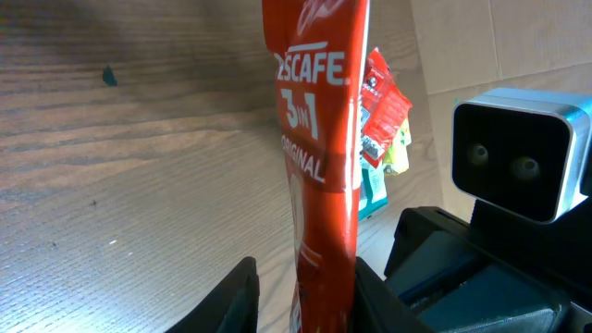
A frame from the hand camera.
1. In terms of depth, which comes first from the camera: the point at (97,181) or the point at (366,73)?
the point at (97,181)
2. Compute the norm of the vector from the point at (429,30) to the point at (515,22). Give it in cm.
18.0 cm
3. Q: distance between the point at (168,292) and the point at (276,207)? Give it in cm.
15.6 cm
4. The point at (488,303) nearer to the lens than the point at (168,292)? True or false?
true
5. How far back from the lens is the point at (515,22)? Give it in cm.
63.7 cm
